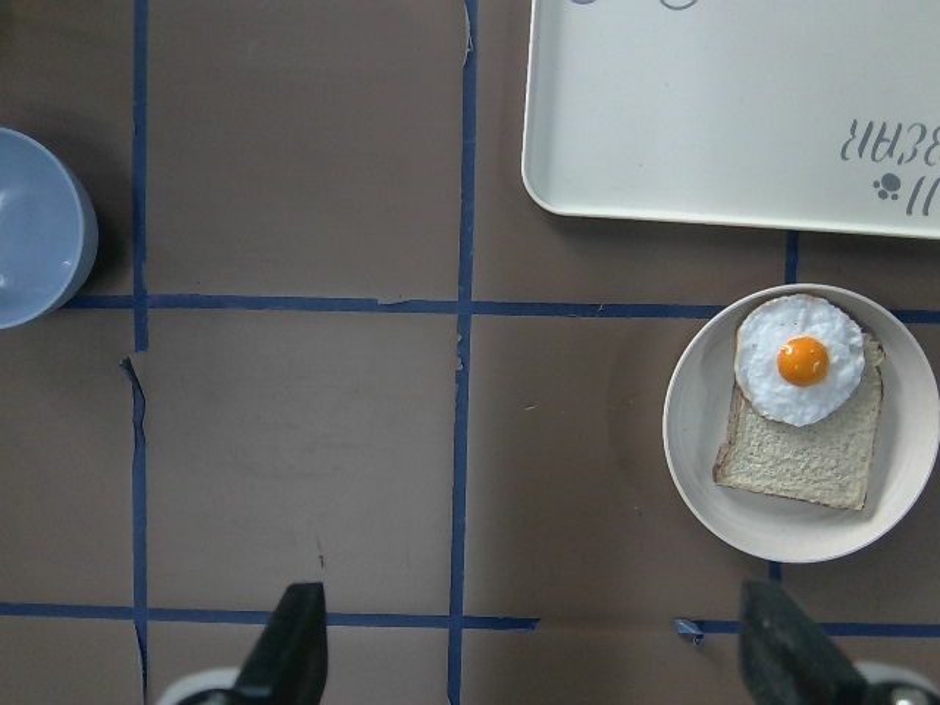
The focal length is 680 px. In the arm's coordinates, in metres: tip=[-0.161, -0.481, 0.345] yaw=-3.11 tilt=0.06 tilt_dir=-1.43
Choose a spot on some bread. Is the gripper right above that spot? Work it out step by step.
Bread: pixel (817, 463)
Going straight down, the gripper lands at: (494, 409)
Offset right in the image ~ 0.234 m
Offset up in the image ~ -0.038 m
Image right, in the arm's axes = (cos(yaw), sin(yaw)) = (cos(-3.11), sin(-3.11)) = (-1.000, -0.032)
Image up, in the arm's axes = (-sin(yaw), cos(yaw)) = (0.032, -1.000)
Move = offset right * image right + offset up * image up = 0.234 * (-1.000, -0.032) + (-0.038) * (0.032, -1.000) = (-0.235, 0.031) m
Goal = tip + move = (-0.161, -0.481) + (-0.235, 0.031) = (-0.396, -0.450) m
Length of the move = sqrt((-0.235)**2 + 0.031**2) = 0.237 m
Lined up (within 0.02 m)? 0.237 >= 0.02, so no
